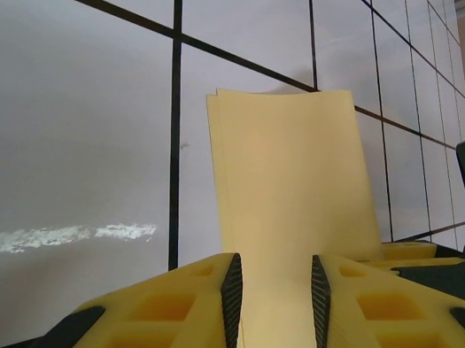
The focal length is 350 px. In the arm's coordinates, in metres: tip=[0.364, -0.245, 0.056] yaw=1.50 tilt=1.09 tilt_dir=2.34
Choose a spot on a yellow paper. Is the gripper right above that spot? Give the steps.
Yellow paper: pixel (294, 195)
Spot straight below the gripper: (171, 261)
Gap right in the picture ≈ 0.064 m
Gap up in the picture ≈ 0.028 m
Picture right, in the arm's axes = (cos(yaw), sin(yaw)) = (cos(1.50), sin(1.50)) = (0.071, 0.997)
Picture up, in the arm's axes = (-sin(yaw), cos(yaw)) = (-0.997, 0.071)
Move = gap right × picture right + gap up × picture up = 0.064 × (0.071, 0.997) + 0.028 × (-0.997, 0.071) = (-0.023, 0.066) m
Target = tip + move = (0.364, -0.245) + (-0.023, 0.066) = (0.341, -0.179) m
Length of the move = √((-0.023)² + 0.066²) = 0.070 m
Lined up (within 0.02 m)? 0.070 ≥ 0.02, so no
